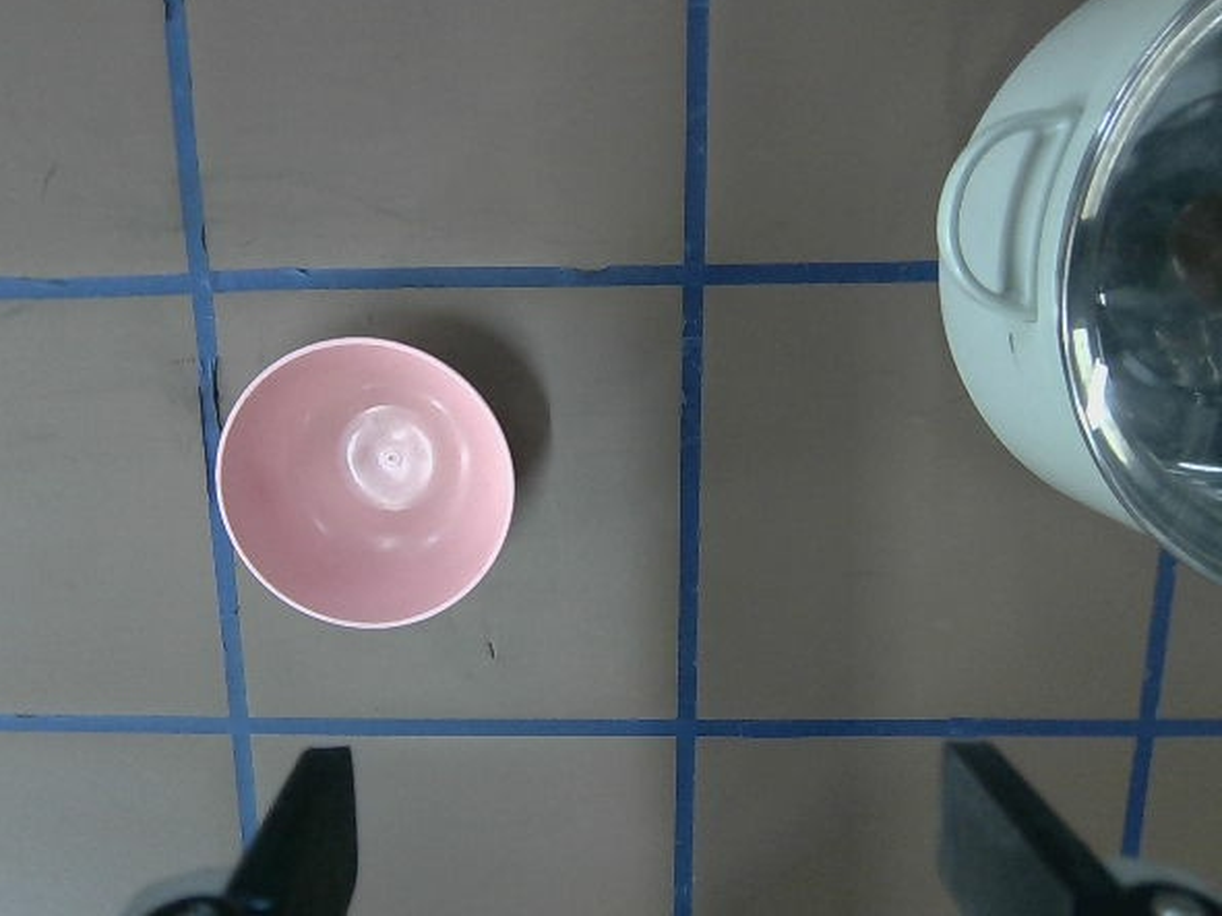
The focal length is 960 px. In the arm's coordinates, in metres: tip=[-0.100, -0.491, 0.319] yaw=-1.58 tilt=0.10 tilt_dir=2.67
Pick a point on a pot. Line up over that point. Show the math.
Pot: at (1082, 193)
Going straight down, the gripper lands at: (619, 414)
Error right in the picture ≈ 0.157 m
Error up in the picture ≈ 0.100 m
Picture right, in the arm's axes = (cos(yaw), sin(yaw)) = (cos(-1.58), sin(-1.58)) = (-0.009, -1.000)
Picture up, in the arm's axes = (-sin(yaw), cos(yaw)) = (1.000, -0.009)
Move = error right * picture right + error up * picture up = 0.157 * (-0.009, -1.000) + 0.100 * (1.000, -0.009) = (0.099, -0.158) m
Goal = tip + move = (-0.100, -0.491) + (0.099, -0.158) = (-0.001, -0.649) m
Length of the move = sqrt(0.099^2 + (-0.158)^2) = 0.186 m
Lined up already (within 0.02 m)? 0.186 >= 0.02, so no
